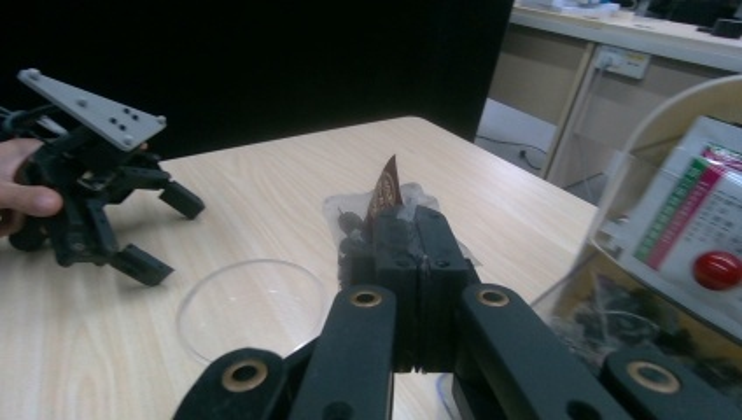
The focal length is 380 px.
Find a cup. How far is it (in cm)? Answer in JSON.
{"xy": [249, 310], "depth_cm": 29.4}
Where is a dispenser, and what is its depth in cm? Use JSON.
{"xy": [692, 228], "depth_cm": 17.3}
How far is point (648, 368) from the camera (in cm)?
5.6
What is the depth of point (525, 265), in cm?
36.7
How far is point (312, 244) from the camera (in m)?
0.368
